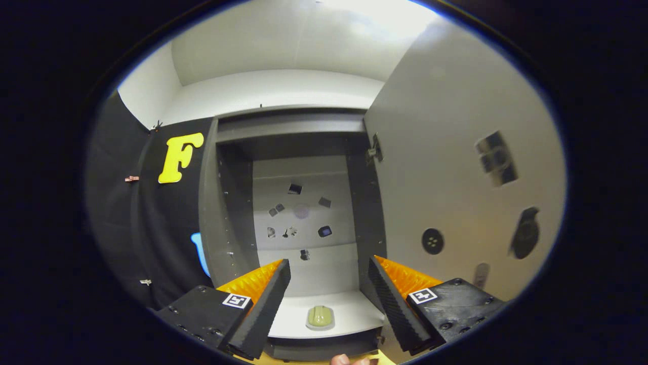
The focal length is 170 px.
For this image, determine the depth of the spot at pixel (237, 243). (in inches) around 14.2 inches
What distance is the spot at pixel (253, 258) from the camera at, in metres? around 0.440 metres
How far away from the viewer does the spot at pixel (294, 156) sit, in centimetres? around 56.5 centimetres
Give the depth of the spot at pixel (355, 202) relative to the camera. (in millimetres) around 537 millimetres
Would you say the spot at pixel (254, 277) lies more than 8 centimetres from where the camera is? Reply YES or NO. YES
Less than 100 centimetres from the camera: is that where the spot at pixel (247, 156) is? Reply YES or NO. YES
